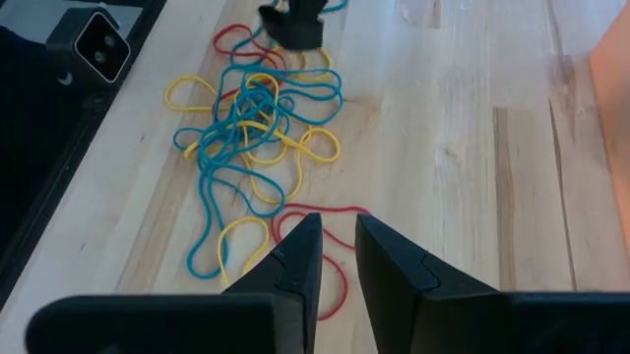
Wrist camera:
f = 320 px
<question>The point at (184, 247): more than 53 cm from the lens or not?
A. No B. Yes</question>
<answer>A.</answer>
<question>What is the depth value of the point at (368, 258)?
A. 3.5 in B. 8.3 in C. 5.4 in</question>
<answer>A.</answer>
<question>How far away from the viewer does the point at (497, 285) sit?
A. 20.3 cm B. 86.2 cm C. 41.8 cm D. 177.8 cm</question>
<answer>A.</answer>
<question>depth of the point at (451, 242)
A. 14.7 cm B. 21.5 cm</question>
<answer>B.</answer>
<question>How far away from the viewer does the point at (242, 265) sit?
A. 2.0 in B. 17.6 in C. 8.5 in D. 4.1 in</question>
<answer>C.</answer>
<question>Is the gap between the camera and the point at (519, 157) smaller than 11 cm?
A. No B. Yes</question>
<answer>A.</answer>
